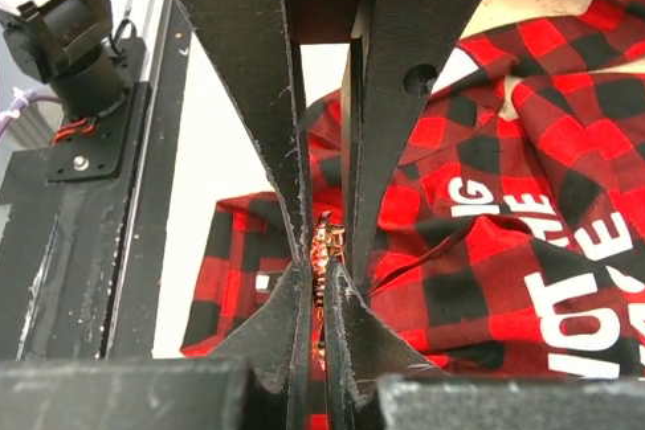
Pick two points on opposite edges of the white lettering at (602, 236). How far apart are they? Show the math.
Actual span ~ 2.4 cm
Endpoints: (596, 221), (611, 254)
Span in the image = sqrt((611 - 596)**2 + (254 - 221)**2) = 36 px
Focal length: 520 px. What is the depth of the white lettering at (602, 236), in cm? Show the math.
Distance from the camera = focal length * actual span / span in the image = 520 * 2.4 / 36 = 34.7 cm
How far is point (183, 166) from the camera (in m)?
0.488
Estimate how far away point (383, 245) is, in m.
0.398
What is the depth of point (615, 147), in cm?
43.2
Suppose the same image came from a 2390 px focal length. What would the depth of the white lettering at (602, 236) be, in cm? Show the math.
Distance from the camera = focal length * actual span / span in the image = 2390 * 2.4 / 36 = 159.3 cm
